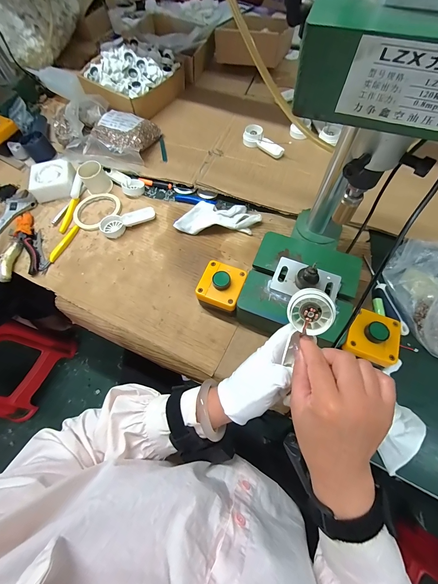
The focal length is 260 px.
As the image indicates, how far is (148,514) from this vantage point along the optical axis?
0.730 ft

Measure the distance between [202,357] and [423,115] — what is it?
371 millimetres

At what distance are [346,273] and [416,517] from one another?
102.7 cm

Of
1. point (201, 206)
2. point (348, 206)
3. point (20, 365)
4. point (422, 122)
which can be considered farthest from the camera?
point (20, 365)

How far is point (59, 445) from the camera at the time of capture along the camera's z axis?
0.988 feet

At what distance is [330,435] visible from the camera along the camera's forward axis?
0.216 metres

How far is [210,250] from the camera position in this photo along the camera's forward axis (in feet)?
1.634

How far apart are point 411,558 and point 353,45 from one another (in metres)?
1.165

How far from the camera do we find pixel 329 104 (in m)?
0.130

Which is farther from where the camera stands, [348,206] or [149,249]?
[149,249]

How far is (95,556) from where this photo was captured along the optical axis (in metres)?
0.187

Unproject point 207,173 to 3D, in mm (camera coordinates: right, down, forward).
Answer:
(-25, -266, 572)

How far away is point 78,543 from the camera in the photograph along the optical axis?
0.187 meters

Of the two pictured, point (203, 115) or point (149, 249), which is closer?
point (149, 249)

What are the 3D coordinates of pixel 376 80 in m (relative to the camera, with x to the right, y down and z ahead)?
(0.071, -0.095, 0.115)

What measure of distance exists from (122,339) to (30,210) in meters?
0.368

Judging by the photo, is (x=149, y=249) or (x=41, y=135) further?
(x=41, y=135)

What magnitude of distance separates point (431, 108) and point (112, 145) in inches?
24.06

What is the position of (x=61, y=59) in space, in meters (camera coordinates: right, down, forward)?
(-0.494, -0.731, 0.804)

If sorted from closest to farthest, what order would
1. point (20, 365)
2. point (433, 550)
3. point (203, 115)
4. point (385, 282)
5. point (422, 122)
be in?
point (422, 122) < point (385, 282) < point (203, 115) < point (433, 550) < point (20, 365)

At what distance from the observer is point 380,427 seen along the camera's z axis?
0.726ft

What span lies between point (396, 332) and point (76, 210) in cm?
63.1

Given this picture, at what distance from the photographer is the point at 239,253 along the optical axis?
49.1 centimetres
